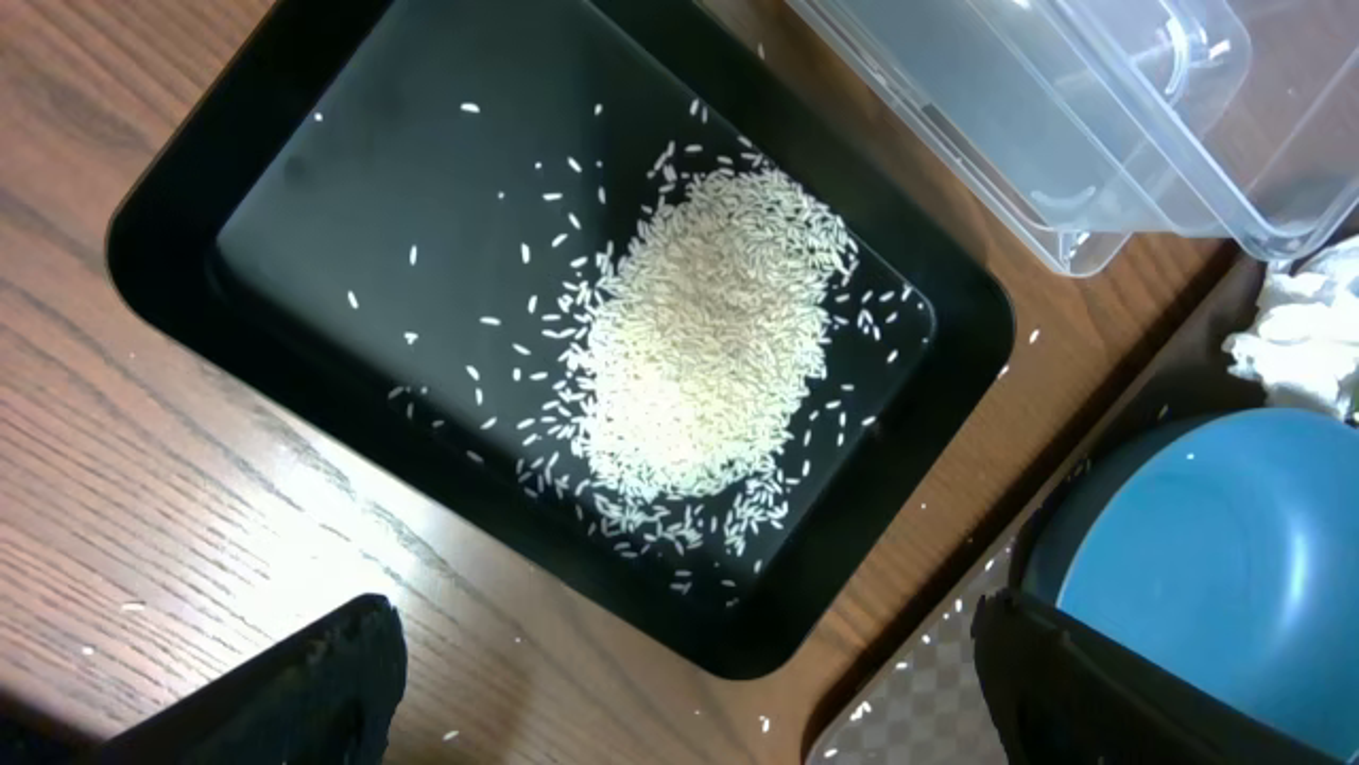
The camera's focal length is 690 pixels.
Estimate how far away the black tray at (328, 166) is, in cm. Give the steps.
Physical size ~ 27.7 cm
Opposite edges: (241, 51), (922, 477)
Size in pixels = sqrt((922 - 241)**2 + (477 - 51)**2) = 803 px
Depth = focal length * physical size / size in pixels = 690 * 27.7 / 803 = 23.8 cm
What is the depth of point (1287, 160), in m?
0.24
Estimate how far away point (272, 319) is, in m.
0.25
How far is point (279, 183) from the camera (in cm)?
24.2
